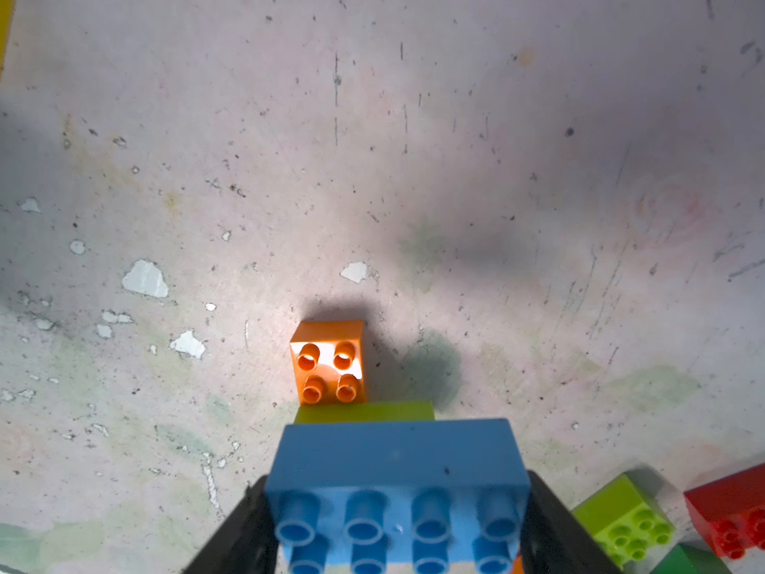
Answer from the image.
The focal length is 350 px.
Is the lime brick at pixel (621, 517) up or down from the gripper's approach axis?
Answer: Down.
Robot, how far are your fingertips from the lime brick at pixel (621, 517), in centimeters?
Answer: 17.5 centimeters.
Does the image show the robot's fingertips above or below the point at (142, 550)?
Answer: Above.
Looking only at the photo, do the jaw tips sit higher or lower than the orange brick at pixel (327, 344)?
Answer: Lower.
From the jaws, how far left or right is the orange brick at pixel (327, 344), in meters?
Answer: 0.026 meters left.
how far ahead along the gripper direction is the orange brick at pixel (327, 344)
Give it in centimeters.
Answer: 5.5 centimeters.
